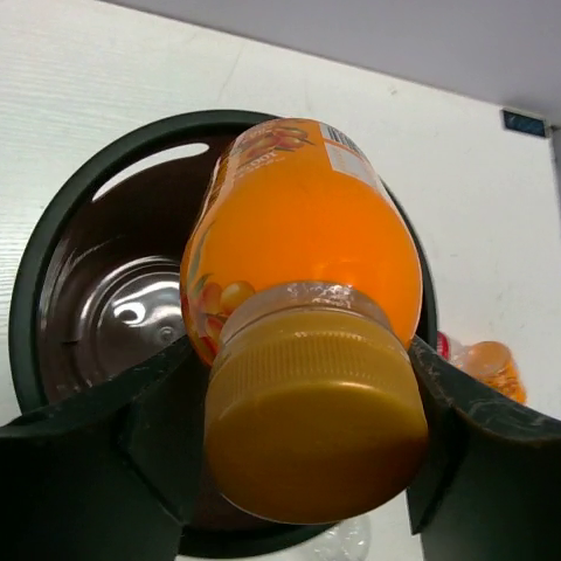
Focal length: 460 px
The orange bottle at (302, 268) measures six centimetres across.
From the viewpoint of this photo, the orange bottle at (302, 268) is ten centimetres away.
